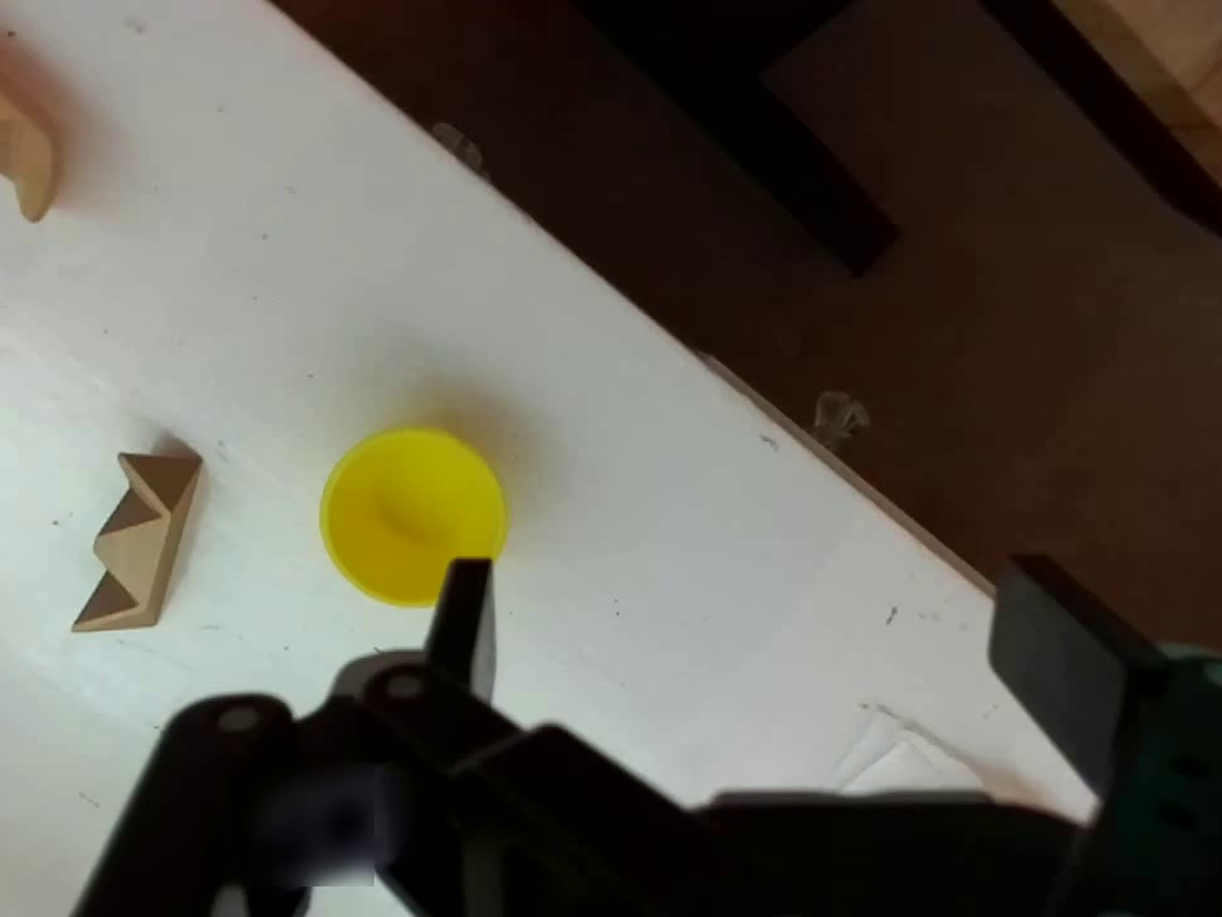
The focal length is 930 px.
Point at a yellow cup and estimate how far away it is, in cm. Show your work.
Pixel: (411, 507)
Edge pixels: (336, 566), (482, 460)
Apparent span = √((482 − 336)² + (566 − 460)²) = 180 px
Physical span ≈ 5.7 cm
Distance = focal length × physical span ÷ apparent span = 930 × 5.7 ÷ 180 = 29.4 cm
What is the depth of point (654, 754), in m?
0.36
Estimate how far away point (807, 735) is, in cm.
35.8
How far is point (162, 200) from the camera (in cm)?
30.3
